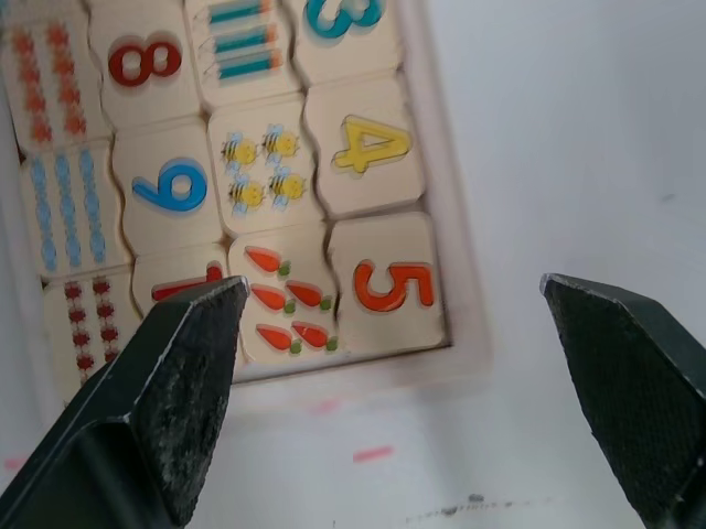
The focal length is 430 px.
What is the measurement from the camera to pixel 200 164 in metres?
0.12

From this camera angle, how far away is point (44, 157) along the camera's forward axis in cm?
12.2

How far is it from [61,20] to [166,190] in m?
0.06

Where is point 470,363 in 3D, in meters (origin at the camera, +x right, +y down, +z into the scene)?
(0.033, 0.028, 0.121)

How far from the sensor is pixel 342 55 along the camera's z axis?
0.12 meters

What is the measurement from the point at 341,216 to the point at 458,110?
0.04 metres

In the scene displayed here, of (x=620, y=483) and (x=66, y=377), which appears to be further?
(x=66, y=377)

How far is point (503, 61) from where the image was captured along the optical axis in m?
0.12

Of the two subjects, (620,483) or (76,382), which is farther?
(76,382)

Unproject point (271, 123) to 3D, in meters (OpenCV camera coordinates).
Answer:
(-0.022, -0.039, 0.118)

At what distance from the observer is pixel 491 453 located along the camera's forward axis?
12.2cm

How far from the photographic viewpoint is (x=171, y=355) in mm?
65

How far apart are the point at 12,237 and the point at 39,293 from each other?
0.062ft

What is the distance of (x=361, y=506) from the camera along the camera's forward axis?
12.5 centimetres

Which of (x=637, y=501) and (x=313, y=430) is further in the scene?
(x=313, y=430)

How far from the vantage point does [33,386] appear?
0.13 metres

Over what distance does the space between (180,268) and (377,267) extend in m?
0.06

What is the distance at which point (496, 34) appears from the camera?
0.12m

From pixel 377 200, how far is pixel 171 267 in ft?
0.20

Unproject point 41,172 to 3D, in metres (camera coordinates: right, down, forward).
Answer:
(-0.090, -0.027, 0.122)
